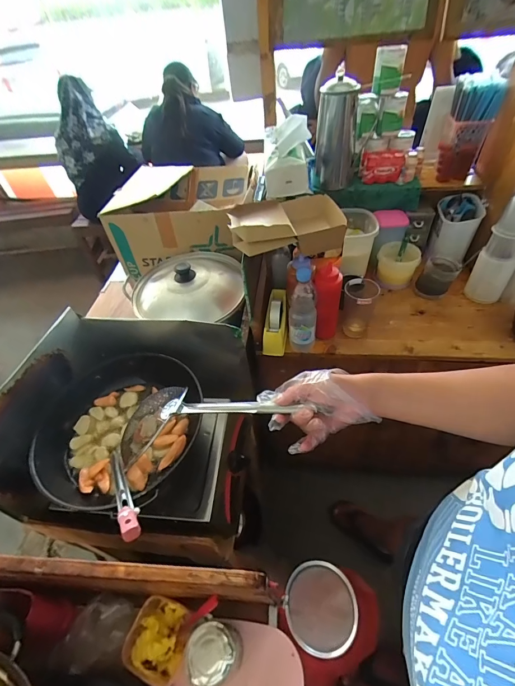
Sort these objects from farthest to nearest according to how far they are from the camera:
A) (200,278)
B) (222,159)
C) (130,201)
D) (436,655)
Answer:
(222,159), (130,201), (200,278), (436,655)

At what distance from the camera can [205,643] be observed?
0.491 meters

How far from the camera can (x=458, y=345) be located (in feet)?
2.824

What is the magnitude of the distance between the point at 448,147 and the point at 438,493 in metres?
1.203

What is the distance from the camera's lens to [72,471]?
66.9 centimetres

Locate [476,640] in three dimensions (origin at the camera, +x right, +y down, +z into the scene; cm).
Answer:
(16.6, 22.6, 25.6)

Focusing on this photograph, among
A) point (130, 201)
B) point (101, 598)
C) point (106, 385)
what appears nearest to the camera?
point (101, 598)

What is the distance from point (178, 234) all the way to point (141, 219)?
10.7 centimetres

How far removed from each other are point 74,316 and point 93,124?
194.9 cm

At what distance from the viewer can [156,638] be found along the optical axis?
1.756 feet

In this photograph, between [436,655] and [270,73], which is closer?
[436,655]

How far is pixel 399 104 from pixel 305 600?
47.58 inches

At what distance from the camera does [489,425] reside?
40.8 centimetres

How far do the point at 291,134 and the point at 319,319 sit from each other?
19.68 inches

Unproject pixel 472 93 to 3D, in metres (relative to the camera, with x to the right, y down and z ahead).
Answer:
(0.562, -0.651, 0.881)

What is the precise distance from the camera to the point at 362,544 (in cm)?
125.5

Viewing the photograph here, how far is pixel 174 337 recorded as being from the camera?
789mm

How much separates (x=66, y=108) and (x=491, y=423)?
8.400ft

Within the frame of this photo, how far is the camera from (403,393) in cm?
44.2

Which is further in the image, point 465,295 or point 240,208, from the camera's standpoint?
point 465,295

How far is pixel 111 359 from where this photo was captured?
2.585 feet

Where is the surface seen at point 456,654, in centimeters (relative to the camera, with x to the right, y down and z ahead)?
(15.8, 24.7, 26.7)

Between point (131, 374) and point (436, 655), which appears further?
point (131, 374)
